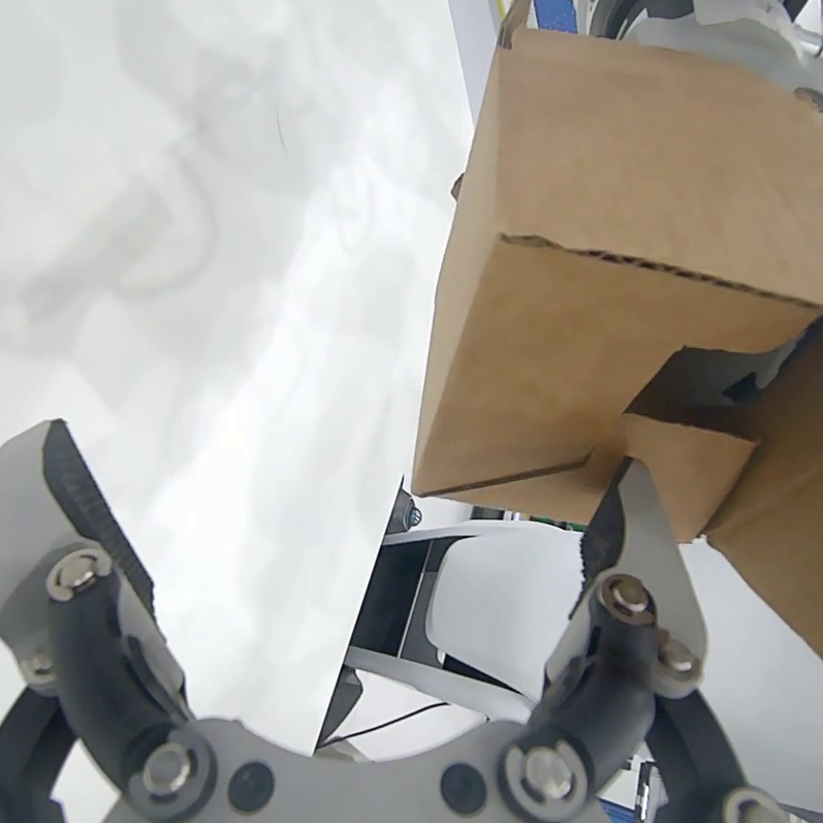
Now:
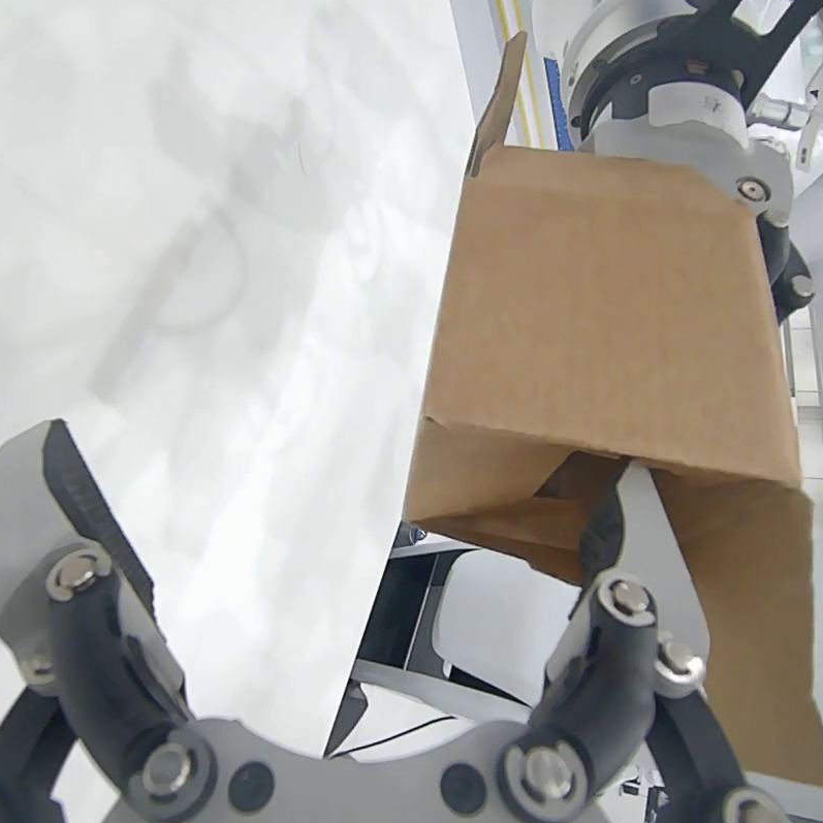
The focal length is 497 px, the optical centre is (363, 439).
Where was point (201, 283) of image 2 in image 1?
[168, 247]
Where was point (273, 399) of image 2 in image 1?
[252, 377]
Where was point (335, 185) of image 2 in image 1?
[318, 145]
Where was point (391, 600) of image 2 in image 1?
[385, 587]
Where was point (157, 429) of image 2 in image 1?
[119, 410]
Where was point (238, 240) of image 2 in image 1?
[209, 200]
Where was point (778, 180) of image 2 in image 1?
moved
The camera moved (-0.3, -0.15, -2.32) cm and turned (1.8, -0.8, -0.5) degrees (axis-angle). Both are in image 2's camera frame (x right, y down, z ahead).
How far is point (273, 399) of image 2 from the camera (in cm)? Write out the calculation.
Same point in image 1: (252, 377)
Lens distortion: small
With the camera's turn undone = (252, 377) rotated by (-1.8, 0.8, 0.5) degrees = (260, 392)
Parallax in x = 260 - 273 = -13 px
Pixels from centre = 260 - 363 = -103 px
Depth = (focal length * move right - pixels from centre * move ahead) / parallax = (497 * (-0.3) - (-103) * (-2.32)) / (-13) = (-149.1 - 238.96) / (-13) = -388.06 / (-13) = 29.9 cm
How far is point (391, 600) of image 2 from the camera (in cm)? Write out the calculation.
Same point in image 1: (385, 587)
Lens distortion: small
With the camera's turn undone = (385, 587) rotated by (-1.8, 0.8, 0.5) degrees = (391, 604)
Parallax in y = 604 - 600 = 4 px, too small to triangulate
Depth: about 81.1 cm
